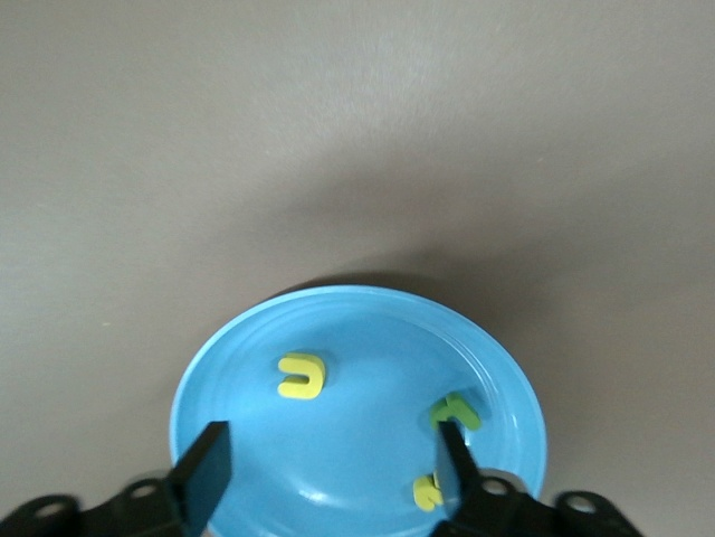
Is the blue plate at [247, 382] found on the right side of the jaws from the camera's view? no
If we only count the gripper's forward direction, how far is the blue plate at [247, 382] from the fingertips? To be level with the blue plate at [247, 382], the gripper must still advance 2.9 inches.
